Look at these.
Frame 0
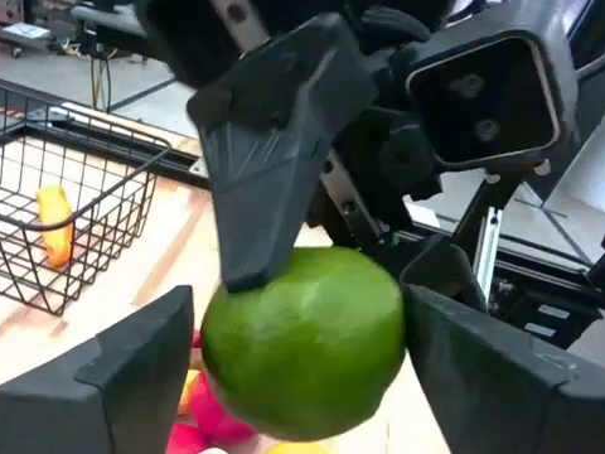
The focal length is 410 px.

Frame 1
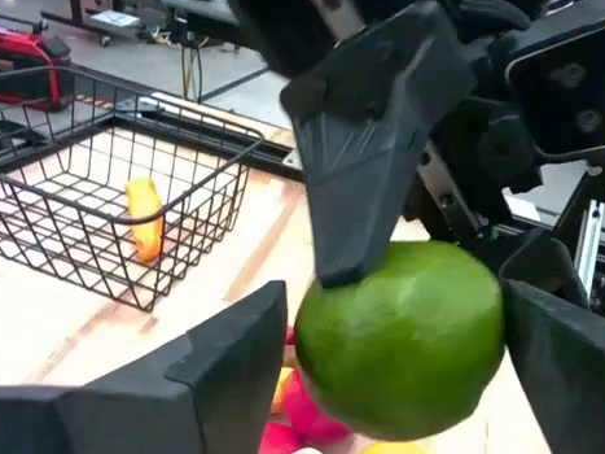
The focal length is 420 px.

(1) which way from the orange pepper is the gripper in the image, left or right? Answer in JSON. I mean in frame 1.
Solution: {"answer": "right"}
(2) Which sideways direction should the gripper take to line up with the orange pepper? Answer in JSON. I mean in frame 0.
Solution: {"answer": "left"}
